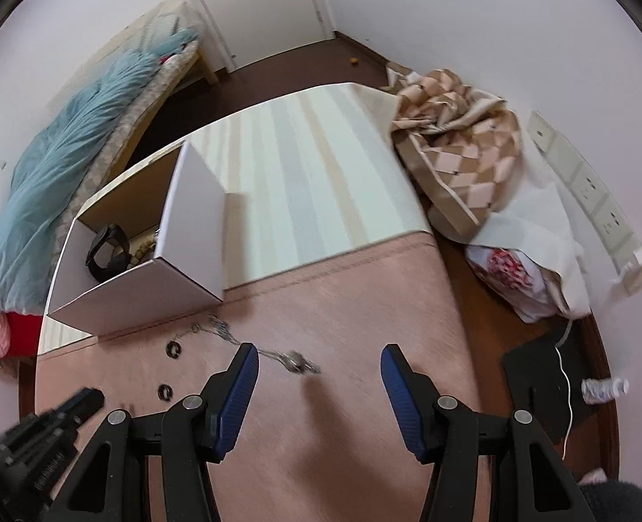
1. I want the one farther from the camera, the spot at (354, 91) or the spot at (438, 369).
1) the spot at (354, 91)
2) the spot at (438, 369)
1
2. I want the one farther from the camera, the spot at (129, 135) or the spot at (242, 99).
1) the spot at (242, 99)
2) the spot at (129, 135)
1
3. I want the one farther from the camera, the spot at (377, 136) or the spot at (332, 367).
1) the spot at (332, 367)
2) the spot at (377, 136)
2
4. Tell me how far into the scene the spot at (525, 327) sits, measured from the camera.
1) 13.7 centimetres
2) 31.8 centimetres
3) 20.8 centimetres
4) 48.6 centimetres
4
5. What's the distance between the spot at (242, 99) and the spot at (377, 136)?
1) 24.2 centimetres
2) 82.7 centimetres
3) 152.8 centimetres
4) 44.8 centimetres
3
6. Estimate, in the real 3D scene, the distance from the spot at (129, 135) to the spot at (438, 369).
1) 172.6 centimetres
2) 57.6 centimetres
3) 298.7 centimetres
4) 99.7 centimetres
4
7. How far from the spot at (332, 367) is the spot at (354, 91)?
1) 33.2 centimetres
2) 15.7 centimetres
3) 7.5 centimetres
1
